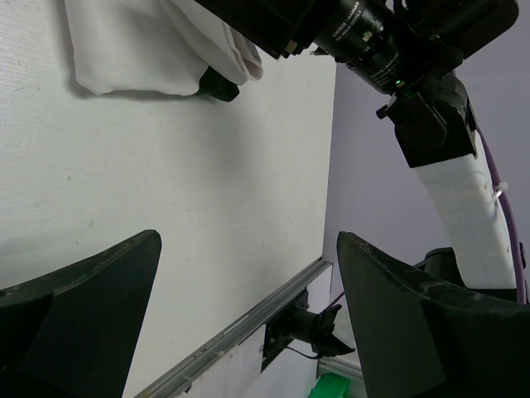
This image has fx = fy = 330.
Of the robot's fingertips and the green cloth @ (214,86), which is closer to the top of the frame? The green cloth @ (214,86).
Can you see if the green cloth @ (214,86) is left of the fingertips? Yes.
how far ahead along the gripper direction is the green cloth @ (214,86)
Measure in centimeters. 24.5
